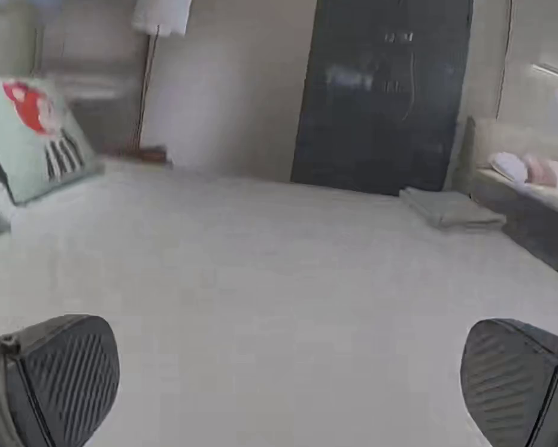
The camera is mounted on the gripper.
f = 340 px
the spot at pixel (35, 297) camera range: 17.8 in
the spot at pixel (527, 310) camera range: 23.2 in
the spot at pixel (208, 94) camera range: 103.9 in
